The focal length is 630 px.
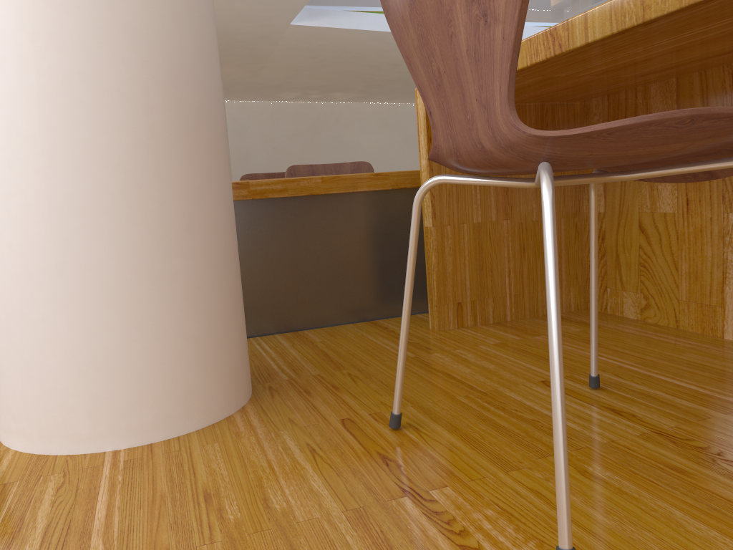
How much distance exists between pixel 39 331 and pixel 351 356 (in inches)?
25.9

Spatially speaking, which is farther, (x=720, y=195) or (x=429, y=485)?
(x=720, y=195)

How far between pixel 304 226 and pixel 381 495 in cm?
105

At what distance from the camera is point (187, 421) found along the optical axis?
39.3 inches

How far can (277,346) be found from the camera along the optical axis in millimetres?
1548

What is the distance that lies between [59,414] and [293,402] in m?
0.37

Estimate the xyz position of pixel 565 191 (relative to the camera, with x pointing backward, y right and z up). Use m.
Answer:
(-1.67, 0.52, 0.22)

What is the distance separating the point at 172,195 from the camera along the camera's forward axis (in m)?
0.97

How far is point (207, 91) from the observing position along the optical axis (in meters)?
1.03

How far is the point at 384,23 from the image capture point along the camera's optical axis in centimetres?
822

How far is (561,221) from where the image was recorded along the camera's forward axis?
168 centimetres

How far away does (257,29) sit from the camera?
7995mm

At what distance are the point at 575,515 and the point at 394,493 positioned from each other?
0.67 ft

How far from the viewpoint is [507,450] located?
33.3 inches

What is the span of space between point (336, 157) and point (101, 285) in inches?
482

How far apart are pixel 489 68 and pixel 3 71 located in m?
0.67

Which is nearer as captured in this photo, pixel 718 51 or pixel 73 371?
pixel 73 371

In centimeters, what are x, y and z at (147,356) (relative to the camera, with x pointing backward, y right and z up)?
(-96, -33, -12)

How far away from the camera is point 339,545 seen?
2.12 ft

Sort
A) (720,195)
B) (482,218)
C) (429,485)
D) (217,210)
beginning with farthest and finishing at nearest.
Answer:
(482,218), (720,195), (217,210), (429,485)

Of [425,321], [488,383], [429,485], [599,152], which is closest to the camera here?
[599,152]

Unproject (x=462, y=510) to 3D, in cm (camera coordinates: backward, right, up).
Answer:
(-70, 11, -26)

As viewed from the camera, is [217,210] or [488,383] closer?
[217,210]
